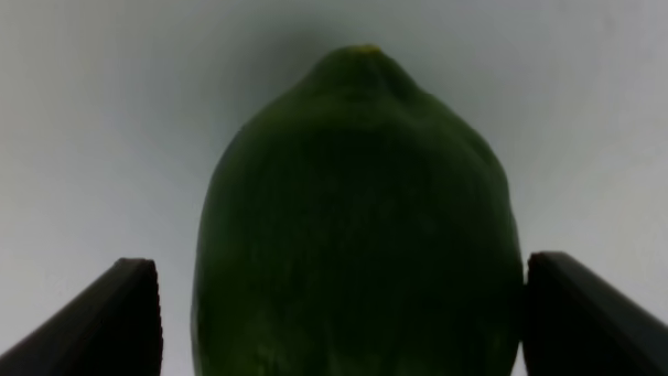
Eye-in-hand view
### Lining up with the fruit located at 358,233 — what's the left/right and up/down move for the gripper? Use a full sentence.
For a straight-on approach to the fruit located at 358,233, shift the end effector 0.2 centimetres to the right and 2.5 centimetres up.

